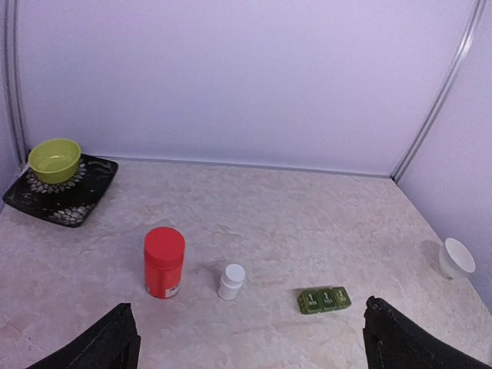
Q: Of the two objects the small white bottle at (233, 277) and the orange bottle at (164, 242), which is shorter lengthwise in real life?
A: the small white bottle
Q: Please say which way the orange bottle at (164, 242) must be moved horizontally for it to be centred in this photo.
A: right
